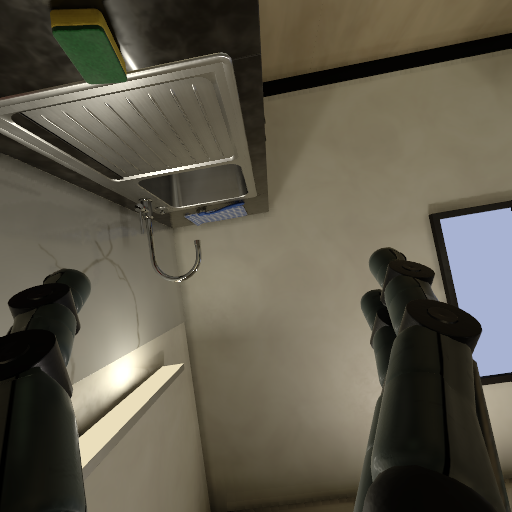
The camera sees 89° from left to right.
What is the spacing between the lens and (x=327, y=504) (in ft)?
4.936

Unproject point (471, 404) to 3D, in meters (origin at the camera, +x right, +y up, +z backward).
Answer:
(0.042, -0.029, -0.051)

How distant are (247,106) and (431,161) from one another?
5.009 ft

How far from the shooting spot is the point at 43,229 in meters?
0.705

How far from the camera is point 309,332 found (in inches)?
62.99

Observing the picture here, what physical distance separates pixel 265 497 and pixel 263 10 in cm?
262.4

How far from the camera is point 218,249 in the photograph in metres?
1.667

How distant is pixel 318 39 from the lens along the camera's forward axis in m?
1.452

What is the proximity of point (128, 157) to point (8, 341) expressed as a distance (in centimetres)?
79.4

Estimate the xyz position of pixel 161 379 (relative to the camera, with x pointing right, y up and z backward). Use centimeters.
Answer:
(-38.9, -50.9, -107.7)

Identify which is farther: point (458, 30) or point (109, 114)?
point (458, 30)

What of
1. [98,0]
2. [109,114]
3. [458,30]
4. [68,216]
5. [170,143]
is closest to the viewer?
[98,0]

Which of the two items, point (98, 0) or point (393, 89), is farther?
point (393, 89)

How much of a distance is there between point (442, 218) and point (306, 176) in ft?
2.780

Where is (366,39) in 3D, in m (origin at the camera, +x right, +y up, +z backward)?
(0.636, 1.246, -1.504)

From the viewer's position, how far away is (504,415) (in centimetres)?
150.4

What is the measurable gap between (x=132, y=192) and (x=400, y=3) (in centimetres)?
161.6

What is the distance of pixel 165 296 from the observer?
1.413 m

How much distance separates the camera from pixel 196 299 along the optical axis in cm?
165.5

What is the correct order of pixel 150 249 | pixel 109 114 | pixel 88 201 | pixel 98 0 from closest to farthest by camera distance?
pixel 98 0
pixel 109 114
pixel 88 201
pixel 150 249

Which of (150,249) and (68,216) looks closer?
(68,216)

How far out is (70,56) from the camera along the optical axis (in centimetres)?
37.5

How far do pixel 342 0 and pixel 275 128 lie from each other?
26.03 inches
